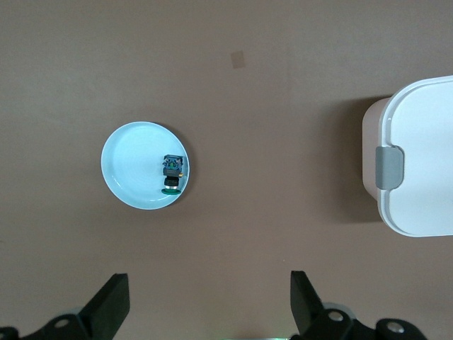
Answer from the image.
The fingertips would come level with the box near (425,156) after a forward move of 23.5 cm.
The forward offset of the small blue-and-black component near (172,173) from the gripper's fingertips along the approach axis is 39.0 cm.
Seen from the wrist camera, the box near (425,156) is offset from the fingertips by 29.3 cm to the right.
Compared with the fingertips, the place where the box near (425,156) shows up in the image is higher.
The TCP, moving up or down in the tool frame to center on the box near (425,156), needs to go 6.5 cm up.
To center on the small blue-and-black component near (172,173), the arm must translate left.
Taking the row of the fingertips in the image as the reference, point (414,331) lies below it.
